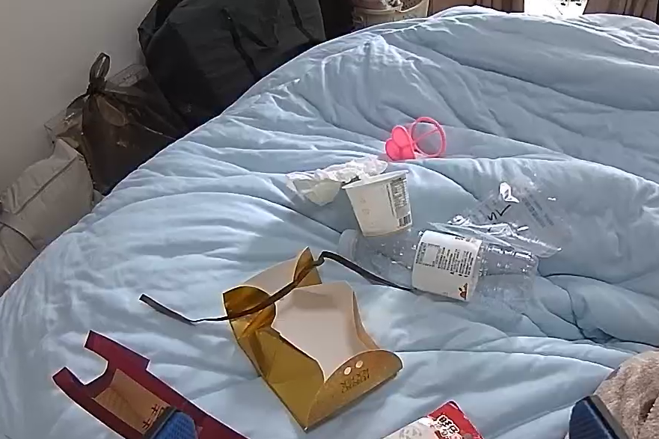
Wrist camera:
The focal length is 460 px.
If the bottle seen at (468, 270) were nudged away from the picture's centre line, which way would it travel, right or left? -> Right
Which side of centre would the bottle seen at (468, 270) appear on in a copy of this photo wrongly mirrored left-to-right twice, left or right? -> Right
